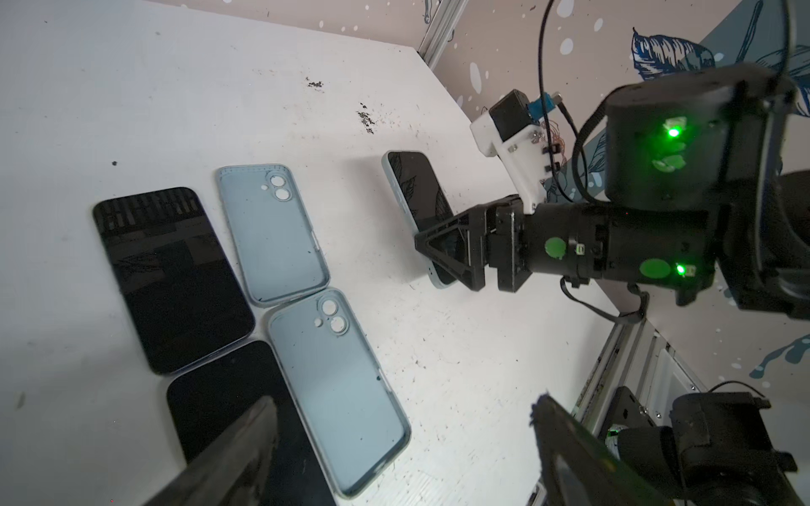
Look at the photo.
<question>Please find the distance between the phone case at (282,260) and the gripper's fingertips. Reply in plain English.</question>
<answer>Around 226 millimeters to the phone case at (282,260).</answer>
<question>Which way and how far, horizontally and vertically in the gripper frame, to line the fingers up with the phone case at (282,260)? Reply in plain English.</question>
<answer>The alignment correction needed for the phone case at (282,260) in the end effector's frame is 116 millimeters to the left and 51 millimeters down.</answer>
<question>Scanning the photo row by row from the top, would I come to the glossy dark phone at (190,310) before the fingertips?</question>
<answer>Yes.</answer>
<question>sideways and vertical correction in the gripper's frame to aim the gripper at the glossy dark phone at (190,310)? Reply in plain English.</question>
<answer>Move 166 millimeters to the left and 55 millimeters down.</answer>
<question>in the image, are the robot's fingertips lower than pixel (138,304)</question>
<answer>Yes.</answer>
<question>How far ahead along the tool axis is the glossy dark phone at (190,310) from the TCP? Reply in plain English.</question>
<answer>Estimated 121 millimeters.</answer>
